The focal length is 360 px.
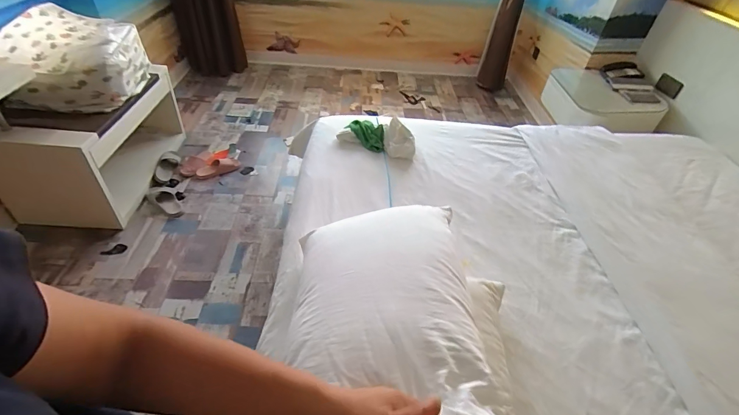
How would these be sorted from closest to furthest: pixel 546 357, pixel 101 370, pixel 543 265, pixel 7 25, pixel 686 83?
pixel 101 370
pixel 546 357
pixel 543 265
pixel 7 25
pixel 686 83

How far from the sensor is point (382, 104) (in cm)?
263.3

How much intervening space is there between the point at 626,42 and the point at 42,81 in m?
2.698

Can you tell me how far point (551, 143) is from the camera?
5.070ft

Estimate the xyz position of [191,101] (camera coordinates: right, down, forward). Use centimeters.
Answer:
(-113.6, -67.4, 229.7)

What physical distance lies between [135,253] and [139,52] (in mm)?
876

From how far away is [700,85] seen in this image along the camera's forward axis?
1.663m

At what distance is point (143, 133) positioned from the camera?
6.180ft

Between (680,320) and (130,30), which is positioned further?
(130,30)

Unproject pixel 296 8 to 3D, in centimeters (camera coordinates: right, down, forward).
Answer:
(-51.9, -140.9, 254.5)

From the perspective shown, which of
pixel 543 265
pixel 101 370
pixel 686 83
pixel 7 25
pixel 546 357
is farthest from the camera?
pixel 686 83

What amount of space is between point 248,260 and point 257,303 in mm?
229

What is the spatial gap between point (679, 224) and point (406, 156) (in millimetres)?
953

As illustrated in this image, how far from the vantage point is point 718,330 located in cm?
90.8

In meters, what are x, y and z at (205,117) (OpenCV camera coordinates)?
(-1.033, -0.569, 2.267)

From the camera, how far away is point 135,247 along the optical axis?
5.084ft

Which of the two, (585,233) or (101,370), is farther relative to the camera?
(585,233)

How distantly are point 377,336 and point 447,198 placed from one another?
0.816 meters

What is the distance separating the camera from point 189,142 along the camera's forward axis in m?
2.062

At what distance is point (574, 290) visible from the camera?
1.029 meters

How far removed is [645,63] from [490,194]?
4.512 ft

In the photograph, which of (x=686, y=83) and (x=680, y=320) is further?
(x=686, y=83)

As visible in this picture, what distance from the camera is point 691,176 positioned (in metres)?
1.407
